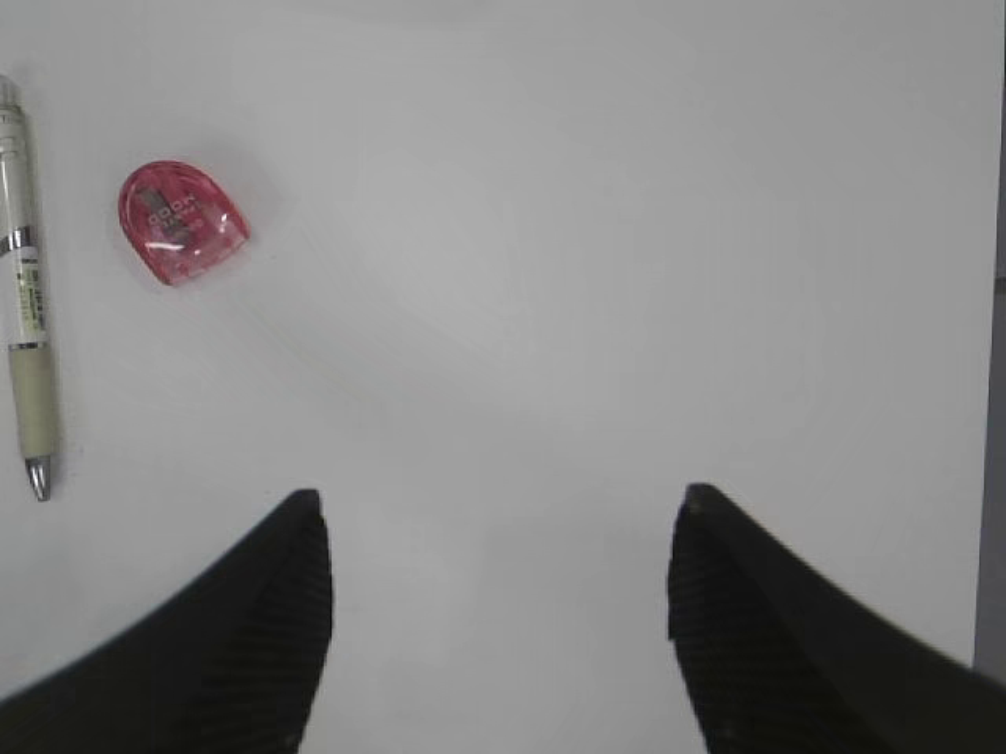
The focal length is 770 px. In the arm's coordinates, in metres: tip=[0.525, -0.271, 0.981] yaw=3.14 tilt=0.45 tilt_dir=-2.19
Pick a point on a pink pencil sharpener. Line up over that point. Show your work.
Pink pencil sharpener: at (183, 226)
Going straight down, the gripper lands at: (357, 381)
Offset right in the image ≈ -0.061 m
Offset up in the image ≈ 0.059 m
Image right, in the arm's axes = (cos(yaw), sin(yaw)) = (cos(3.14), sin(3.14)) = (-1.000, 0.002)
Image up, in the arm's axes = (-sin(yaw), cos(yaw)) = (-0.002, -1.000)
Move = offset right × image right + offset up × image up = -0.061 × (-1.000, 0.002) + 0.059 × (-0.002, -1.000) = (0.061, -0.059) m
New position = tip + move = (0.525, -0.271) + (0.061, -0.059) = (0.586, -0.330) m
Length of the move = √(0.061² + (-0.059)²) = 0.085 m
Lined up before moving (within 0.02 m)? 0.085 ≥ 0.02, so no
